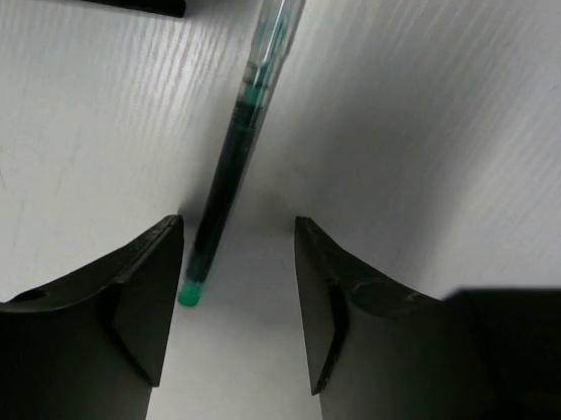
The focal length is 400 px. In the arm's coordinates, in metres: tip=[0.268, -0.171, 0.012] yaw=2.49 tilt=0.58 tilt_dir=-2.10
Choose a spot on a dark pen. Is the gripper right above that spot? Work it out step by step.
Dark pen: pixel (240, 148)
Spot straight below the gripper: (238, 222)
Offset right in the image ≈ 0.000 m
Offset up in the image ≈ 0.029 m
Image right, in the arm's axes = (cos(yaw), sin(yaw)) = (cos(2.49), sin(2.49)) = (-0.795, 0.606)
Image up, in the arm's axes = (-sin(yaw), cos(yaw)) = (-0.606, -0.795)
Move = offset right × image right + offset up × image up = 0.000 × (-0.795, 0.606) + 0.029 × (-0.606, -0.795) = (-0.018, -0.023) m
Target = tip + move = (0.268, -0.171) + (-0.018, -0.023) = (0.250, -0.194) m
Distance to move = √((-0.018)² + (-0.023)²) = 0.029 m
Lined up (within 0.02 m)? 0.029 ≥ 0.02, so no
